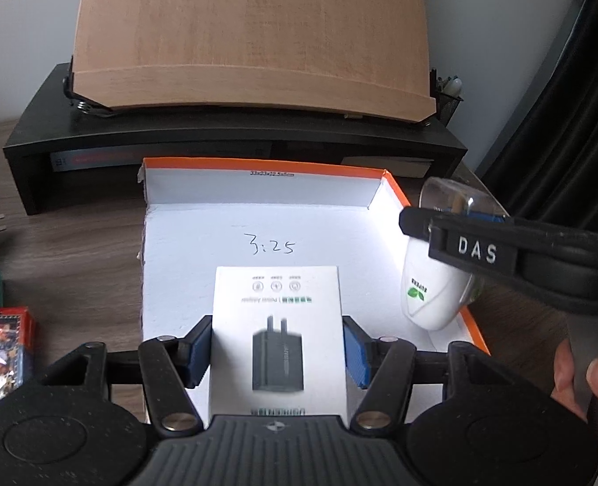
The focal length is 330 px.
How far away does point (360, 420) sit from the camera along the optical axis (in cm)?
6.1

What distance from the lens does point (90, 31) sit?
0.196 meters

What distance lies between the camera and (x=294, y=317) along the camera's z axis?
0.437ft

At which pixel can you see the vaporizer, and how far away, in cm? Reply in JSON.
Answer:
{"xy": [434, 295], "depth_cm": 18.0}

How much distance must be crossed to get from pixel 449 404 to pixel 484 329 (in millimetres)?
278

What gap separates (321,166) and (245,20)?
16.0 centimetres

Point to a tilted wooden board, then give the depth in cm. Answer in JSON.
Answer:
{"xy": [253, 31], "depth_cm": 25.8}

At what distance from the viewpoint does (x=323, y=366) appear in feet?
0.395

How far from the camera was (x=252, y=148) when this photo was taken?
283 millimetres

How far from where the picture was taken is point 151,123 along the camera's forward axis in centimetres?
22.9

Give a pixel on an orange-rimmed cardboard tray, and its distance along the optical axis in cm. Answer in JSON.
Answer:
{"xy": [262, 165], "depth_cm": 27.7}

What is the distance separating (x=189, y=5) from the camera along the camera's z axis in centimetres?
22.6

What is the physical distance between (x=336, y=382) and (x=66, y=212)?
271 mm

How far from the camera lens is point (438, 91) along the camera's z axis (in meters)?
0.467

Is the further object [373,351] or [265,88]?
[265,88]

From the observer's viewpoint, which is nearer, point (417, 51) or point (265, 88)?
point (265, 88)

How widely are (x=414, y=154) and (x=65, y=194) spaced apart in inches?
15.33

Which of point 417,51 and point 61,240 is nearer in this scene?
point 61,240

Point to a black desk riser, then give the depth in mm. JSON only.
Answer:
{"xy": [236, 132], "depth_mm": 254}

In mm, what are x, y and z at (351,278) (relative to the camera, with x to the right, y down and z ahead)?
(45, 30, 279)

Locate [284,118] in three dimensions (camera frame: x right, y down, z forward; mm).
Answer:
(-12, -113, 282)

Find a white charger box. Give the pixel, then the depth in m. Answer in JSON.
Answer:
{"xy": [278, 322], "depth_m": 0.131}
